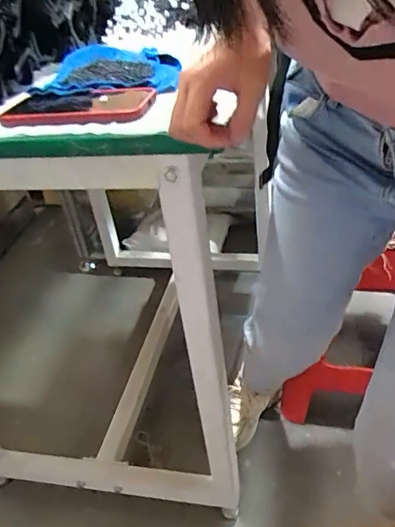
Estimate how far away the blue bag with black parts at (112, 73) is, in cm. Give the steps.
Edges: (29, 87), (178, 83)
True span: about 20.0 cm
Apparent span = sqrt((178 - 29)^2 + (87 - 83)^2) = 149 px
Focal length: about 470 px
Distance = focal length * true span / apparent span = 470 * 20.0 / 149 = 63.1 cm
